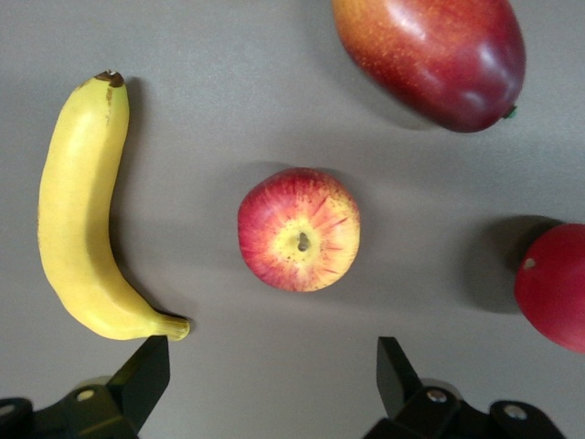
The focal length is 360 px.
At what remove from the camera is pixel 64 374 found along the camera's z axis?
1.001 ft

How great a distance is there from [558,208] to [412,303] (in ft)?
0.386

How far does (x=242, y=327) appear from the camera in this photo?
281 mm

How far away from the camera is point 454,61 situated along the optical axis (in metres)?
0.167

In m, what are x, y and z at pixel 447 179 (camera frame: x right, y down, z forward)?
(0.103, -0.030, 0.238)

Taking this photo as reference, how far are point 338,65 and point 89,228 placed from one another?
0.634 ft

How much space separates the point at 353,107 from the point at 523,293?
0.159 meters

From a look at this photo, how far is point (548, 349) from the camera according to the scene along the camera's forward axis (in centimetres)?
26.9

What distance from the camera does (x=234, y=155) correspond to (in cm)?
24.3

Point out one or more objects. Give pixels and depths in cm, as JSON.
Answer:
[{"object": "mango", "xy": [430, 55], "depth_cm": 16.8}, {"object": "apple", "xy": [299, 230], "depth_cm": 19.1}, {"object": "banana", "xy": [78, 210], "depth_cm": 22.4}]

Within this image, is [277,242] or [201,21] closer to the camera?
[277,242]

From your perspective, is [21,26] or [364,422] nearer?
[21,26]

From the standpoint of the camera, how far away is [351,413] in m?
0.298

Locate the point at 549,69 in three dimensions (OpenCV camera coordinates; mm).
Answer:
(156, -95, 216)

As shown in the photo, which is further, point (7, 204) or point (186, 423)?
point (186, 423)

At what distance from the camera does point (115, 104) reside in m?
0.212

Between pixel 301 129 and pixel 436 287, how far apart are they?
0.495 ft

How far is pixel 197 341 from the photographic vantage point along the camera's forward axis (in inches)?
11.30
